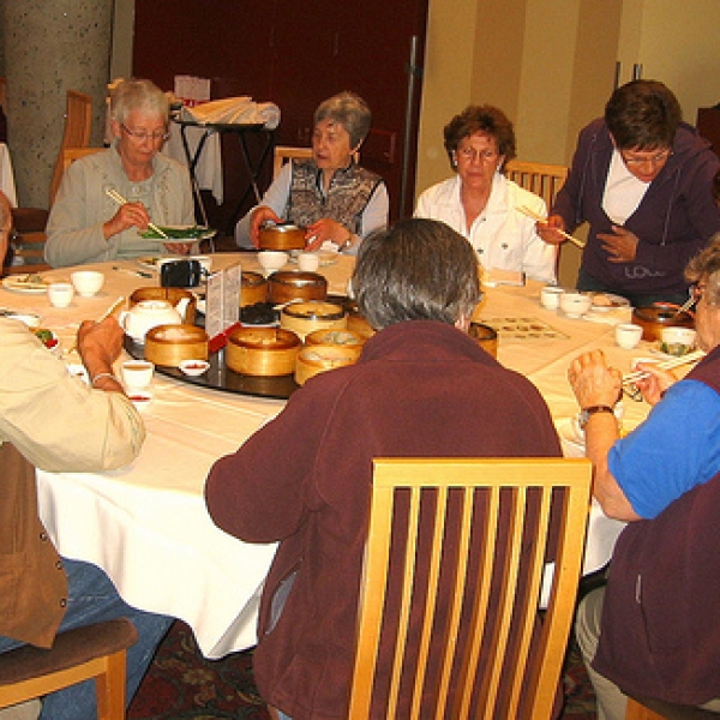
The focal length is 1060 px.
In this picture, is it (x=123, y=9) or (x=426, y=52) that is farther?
(x=123, y=9)

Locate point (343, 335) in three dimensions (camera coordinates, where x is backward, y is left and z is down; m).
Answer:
(-2.40, 0.04, -0.06)

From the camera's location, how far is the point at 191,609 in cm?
180

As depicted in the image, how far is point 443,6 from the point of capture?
6.11 meters

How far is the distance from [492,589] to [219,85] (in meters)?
6.86

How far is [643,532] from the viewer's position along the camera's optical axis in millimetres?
1748

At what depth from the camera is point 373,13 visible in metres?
6.48

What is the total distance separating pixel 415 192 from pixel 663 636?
4921mm

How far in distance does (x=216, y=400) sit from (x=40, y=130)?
17.2ft

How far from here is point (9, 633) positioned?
1.76m

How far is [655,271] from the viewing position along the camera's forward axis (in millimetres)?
3703

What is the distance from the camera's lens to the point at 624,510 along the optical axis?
1718mm

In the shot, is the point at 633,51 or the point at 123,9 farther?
the point at 123,9

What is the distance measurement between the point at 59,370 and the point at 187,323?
101 cm

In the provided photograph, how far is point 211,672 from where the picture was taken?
2607 mm

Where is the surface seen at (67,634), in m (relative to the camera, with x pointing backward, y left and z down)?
(-1.85, 0.51, 0.48)

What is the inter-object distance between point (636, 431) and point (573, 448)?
422 millimetres

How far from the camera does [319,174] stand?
4.03 meters

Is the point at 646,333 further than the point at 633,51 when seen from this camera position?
No

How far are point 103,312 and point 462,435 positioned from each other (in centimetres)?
161

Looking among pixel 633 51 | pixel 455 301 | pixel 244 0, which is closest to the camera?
pixel 455 301

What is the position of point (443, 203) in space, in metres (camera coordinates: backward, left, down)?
(-3.85, -0.30, -0.57)

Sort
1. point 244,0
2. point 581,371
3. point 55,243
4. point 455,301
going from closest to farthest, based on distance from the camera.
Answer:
point 455,301 → point 581,371 → point 55,243 → point 244,0
